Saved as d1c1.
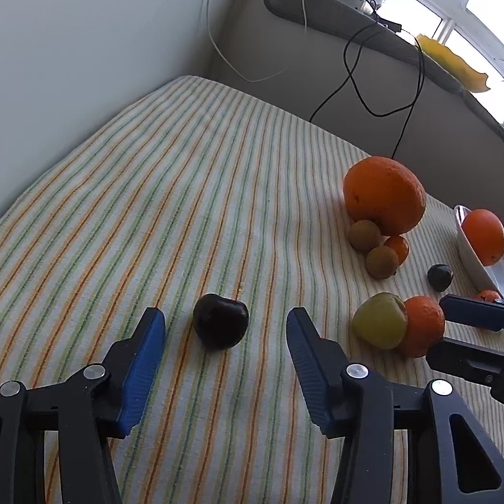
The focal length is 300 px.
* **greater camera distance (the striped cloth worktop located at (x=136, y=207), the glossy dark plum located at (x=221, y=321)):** The striped cloth worktop
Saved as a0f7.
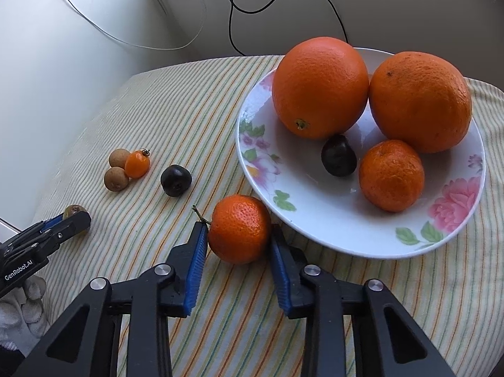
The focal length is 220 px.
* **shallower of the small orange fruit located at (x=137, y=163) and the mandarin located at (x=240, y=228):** The mandarin
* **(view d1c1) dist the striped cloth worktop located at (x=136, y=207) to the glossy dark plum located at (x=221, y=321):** 8.8 cm
